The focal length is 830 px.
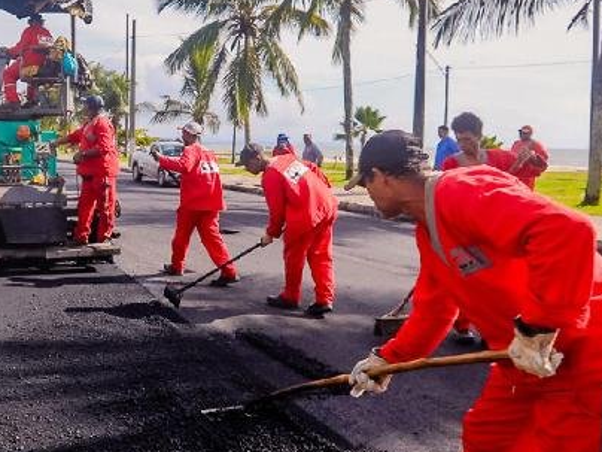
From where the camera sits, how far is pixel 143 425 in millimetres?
4094

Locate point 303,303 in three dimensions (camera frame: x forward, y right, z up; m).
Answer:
(7.36, 0.02, -0.69)

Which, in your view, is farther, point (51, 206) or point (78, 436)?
point (51, 206)

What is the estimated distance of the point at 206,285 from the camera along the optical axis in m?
8.17

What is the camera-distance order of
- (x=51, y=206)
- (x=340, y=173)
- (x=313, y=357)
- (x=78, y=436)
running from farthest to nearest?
(x=340, y=173)
(x=51, y=206)
(x=313, y=357)
(x=78, y=436)

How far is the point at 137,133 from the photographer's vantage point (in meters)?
52.0

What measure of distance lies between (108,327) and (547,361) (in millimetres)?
4693

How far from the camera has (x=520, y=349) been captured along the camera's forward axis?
7.05 feet

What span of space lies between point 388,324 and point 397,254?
15.1ft

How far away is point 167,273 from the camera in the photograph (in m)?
8.80

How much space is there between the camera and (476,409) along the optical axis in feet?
8.42

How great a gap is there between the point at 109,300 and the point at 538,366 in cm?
572

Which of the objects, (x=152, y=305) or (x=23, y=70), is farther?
(x=23, y=70)

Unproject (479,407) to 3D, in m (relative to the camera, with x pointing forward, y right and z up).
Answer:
(2.55, 0.55, -0.56)

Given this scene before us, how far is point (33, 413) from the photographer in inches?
170

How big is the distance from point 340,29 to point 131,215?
461 inches

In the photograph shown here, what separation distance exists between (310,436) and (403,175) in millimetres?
1911

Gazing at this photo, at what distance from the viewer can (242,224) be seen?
1386 centimetres

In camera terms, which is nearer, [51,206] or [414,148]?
[414,148]

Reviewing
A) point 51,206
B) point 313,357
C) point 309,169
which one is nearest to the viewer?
point 313,357

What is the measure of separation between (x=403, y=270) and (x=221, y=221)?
18.7ft

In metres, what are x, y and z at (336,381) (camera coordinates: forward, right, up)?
(2.96, 0.13, -0.55)

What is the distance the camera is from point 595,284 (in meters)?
2.22
